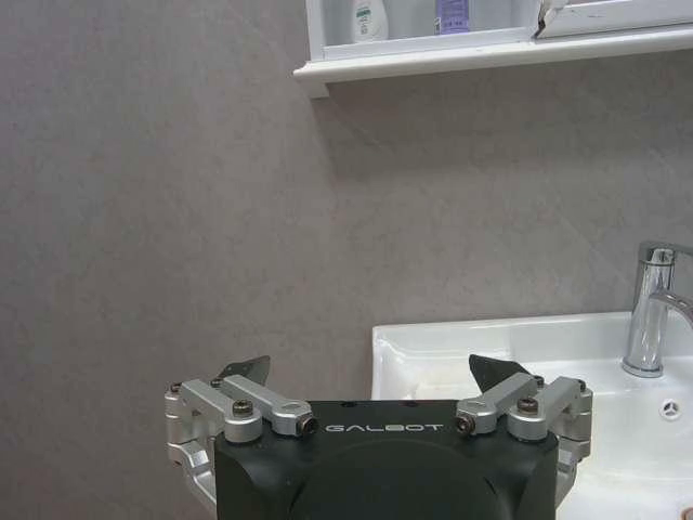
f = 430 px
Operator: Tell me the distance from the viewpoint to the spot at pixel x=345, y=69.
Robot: 51.1 centimeters, roughly.
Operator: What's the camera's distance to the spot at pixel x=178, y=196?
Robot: I'd say 68.4 centimeters.
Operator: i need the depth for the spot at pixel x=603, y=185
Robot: 64.1 centimeters or so.
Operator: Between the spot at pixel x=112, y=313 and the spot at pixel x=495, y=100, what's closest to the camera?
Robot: It's the spot at pixel x=495, y=100.
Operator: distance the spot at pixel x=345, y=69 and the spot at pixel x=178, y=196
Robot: About 34.5 centimeters apart.
